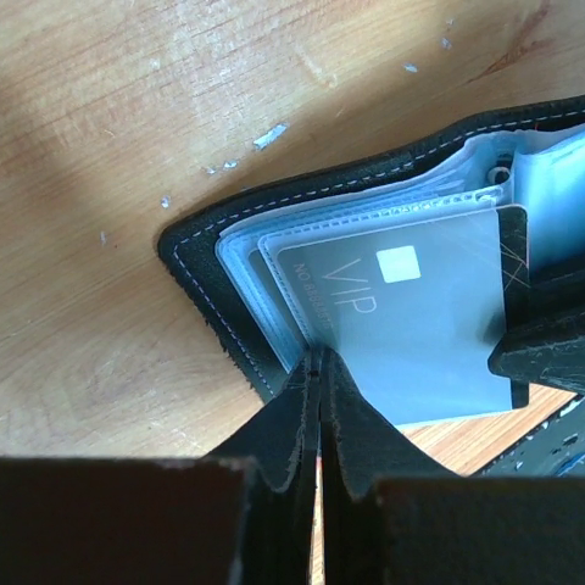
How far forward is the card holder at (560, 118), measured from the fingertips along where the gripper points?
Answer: Around 1.5 cm forward.
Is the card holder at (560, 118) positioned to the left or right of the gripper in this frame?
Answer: I'd say right.
